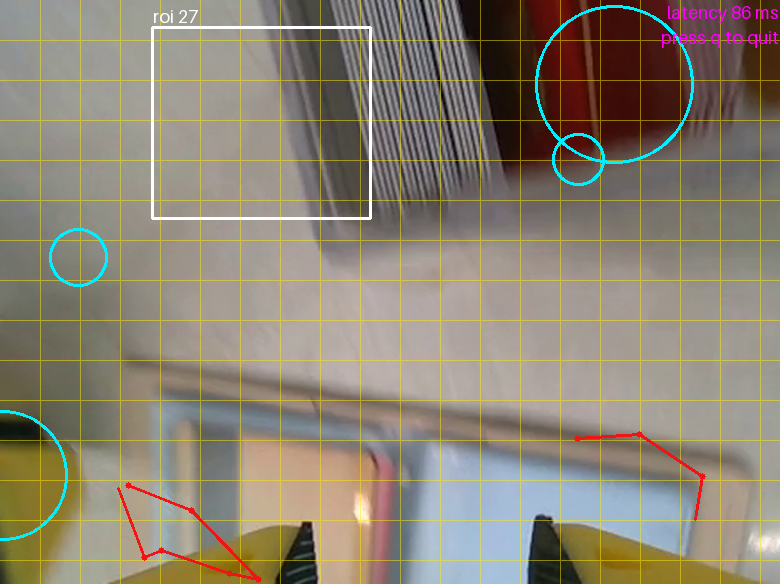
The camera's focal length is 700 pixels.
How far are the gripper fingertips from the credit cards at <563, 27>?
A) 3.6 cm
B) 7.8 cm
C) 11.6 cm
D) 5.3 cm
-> B) 7.8 cm
